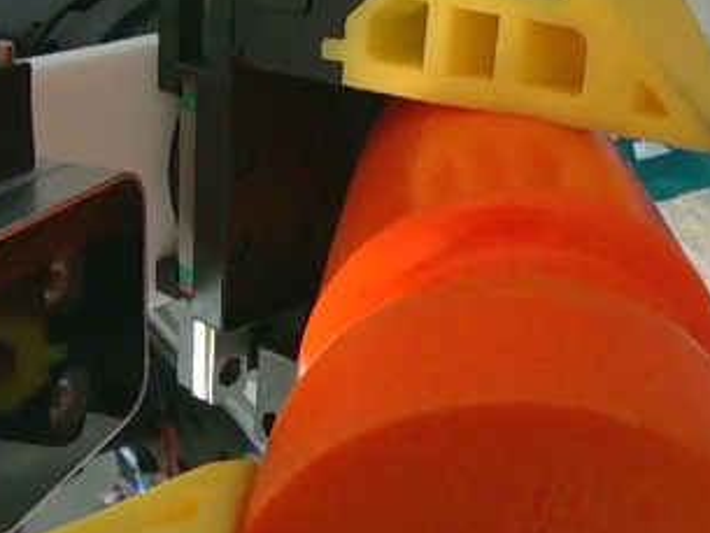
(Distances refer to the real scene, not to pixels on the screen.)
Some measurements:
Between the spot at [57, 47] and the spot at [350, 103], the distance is 75 mm.
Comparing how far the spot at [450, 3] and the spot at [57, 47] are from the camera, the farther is the spot at [57, 47].
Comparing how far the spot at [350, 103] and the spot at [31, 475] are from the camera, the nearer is the spot at [31, 475].
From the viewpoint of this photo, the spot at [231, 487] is 93 mm away.
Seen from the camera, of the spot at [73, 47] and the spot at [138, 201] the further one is the spot at [73, 47].
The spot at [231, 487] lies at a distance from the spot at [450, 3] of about 78 mm.
